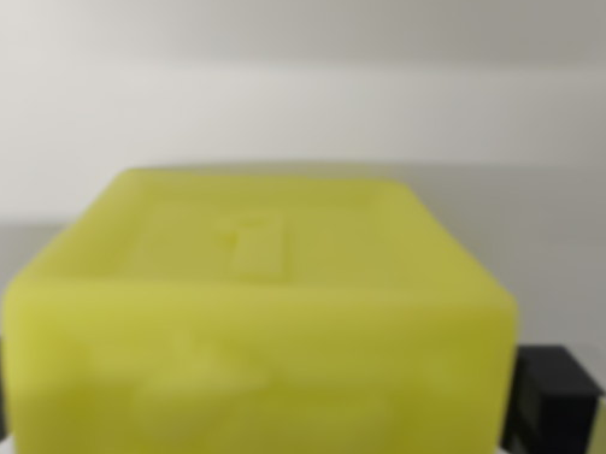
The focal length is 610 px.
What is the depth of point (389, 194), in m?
0.109
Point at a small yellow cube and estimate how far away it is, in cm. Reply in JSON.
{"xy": [223, 328], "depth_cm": 6.5}
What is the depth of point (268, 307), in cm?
6.5
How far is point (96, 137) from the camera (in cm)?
11.5
